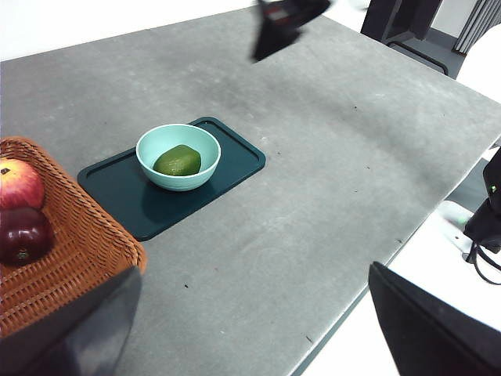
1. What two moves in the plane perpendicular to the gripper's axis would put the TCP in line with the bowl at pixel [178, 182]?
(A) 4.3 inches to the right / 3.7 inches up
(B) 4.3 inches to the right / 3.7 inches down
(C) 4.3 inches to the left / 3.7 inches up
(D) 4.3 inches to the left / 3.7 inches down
(D)
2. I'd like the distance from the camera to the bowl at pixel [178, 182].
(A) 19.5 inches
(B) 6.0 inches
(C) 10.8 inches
(A)
